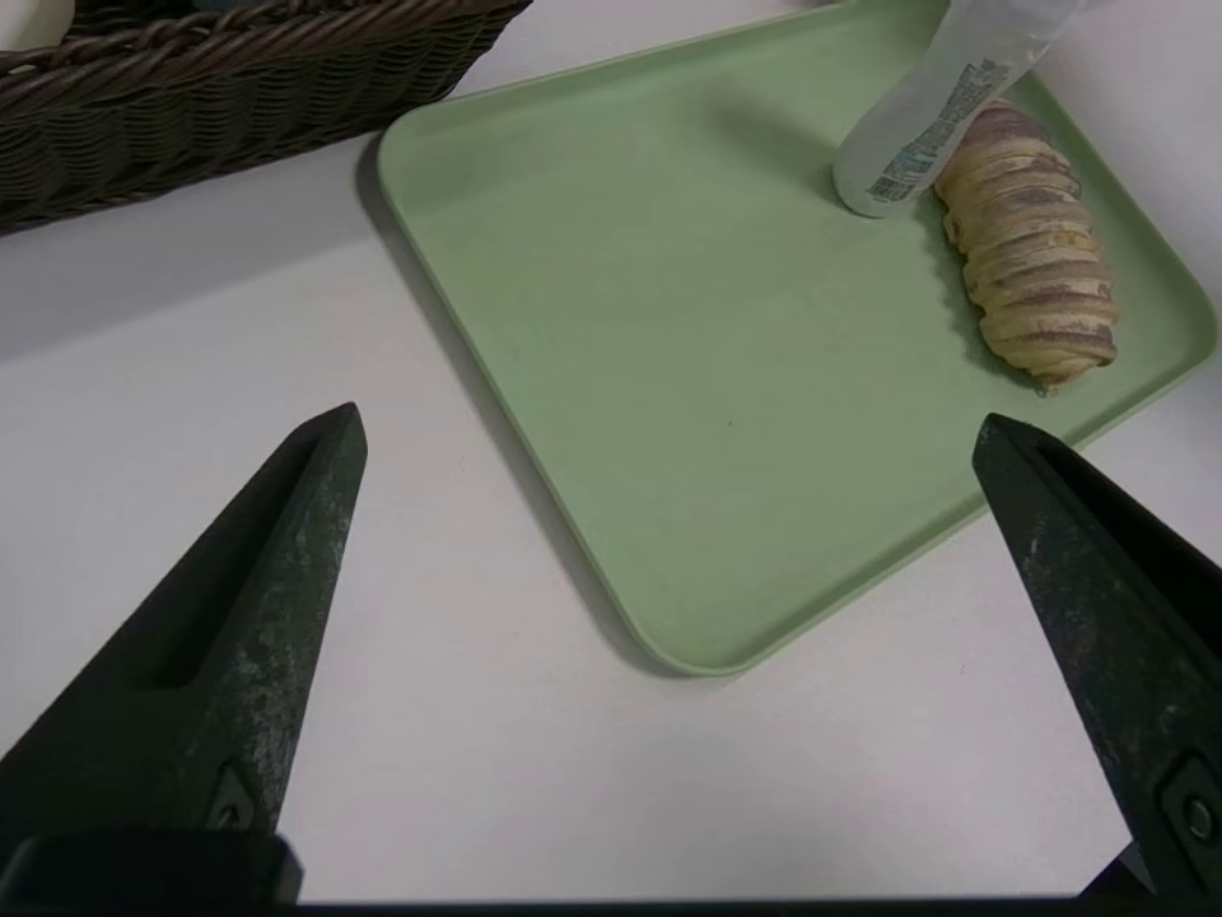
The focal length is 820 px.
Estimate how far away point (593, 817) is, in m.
0.280
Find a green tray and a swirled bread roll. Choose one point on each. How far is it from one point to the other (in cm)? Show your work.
Green tray: pixel (690, 381), depth ≈ 34.9 cm
Swirled bread roll: pixel (1026, 245), depth ≈ 37.6 cm
Gap in the image plane ≈ 17.1 cm
Depth gap = 37.6 − 34.9 = 2.7 cm
Straight-line distance = √(gap in the image plane² + depth gap²) = √(17.1² + 2.7²) = 17.3 cm
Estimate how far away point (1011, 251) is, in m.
0.379
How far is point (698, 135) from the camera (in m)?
0.401
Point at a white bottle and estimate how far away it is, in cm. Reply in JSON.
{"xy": [929, 113], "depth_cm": 34.9}
